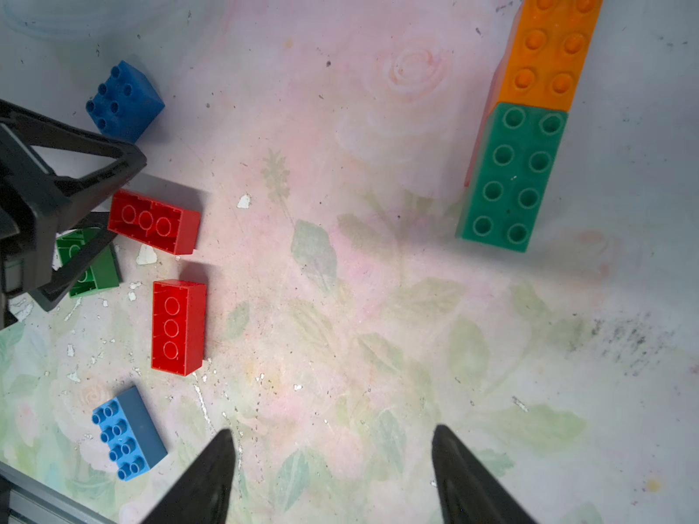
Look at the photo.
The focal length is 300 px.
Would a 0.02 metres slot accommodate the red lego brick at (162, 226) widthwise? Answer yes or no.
no
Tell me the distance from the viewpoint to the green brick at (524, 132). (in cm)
About 14.5 centimetres.
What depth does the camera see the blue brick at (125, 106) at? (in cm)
Roughly 21.9 centimetres.
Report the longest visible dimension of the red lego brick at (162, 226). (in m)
I'd guess 0.068 metres.
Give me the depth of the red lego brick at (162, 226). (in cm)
Around 22.0 centimetres.
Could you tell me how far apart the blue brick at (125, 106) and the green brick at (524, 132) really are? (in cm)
It's about 26.3 centimetres.
